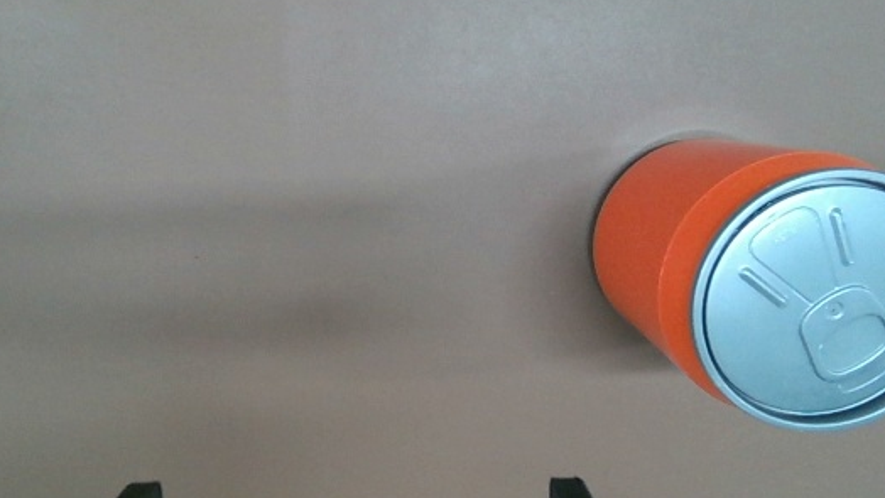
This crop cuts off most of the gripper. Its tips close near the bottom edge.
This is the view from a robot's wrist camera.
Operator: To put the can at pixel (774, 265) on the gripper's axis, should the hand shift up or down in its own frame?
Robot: up
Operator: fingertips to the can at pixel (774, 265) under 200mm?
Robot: no
